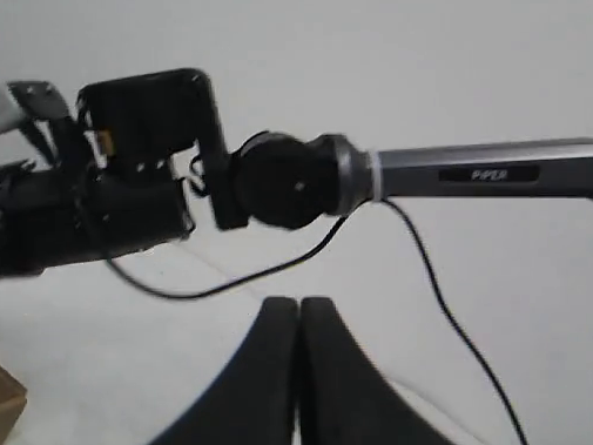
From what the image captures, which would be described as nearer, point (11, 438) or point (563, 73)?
point (11, 438)

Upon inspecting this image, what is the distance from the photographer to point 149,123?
330 mm

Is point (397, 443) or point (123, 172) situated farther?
point (123, 172)

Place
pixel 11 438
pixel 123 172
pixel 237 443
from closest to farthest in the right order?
1. pixel 237 443
2. pixel 123 172
3. pixel 11 438

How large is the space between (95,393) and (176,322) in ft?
0.632

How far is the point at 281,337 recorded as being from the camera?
98 mm

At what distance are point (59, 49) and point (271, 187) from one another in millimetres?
790

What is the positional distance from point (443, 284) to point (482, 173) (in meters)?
0.449

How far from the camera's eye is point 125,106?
326 millimetres

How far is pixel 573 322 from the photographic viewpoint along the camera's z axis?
2.415 feet

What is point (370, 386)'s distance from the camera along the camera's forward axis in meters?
0.084

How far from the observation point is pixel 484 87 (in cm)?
71.2

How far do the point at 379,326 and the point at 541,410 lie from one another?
22.2 centimetres

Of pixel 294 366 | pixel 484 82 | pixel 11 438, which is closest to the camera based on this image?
pixel 294 366

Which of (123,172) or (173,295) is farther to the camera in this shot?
(173,295)

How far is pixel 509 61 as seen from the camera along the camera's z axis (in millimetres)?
695

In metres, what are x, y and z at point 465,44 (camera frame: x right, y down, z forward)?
(0.210, -0.222, 0.712)

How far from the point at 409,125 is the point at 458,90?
7.5 centimetres

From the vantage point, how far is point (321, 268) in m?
0.852

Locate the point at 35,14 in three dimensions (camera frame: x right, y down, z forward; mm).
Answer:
(-457, -364, 991)

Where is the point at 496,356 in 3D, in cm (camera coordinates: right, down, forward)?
(25.8, 17.2, 77.8)

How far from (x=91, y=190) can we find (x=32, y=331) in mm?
263

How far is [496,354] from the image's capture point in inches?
30.60
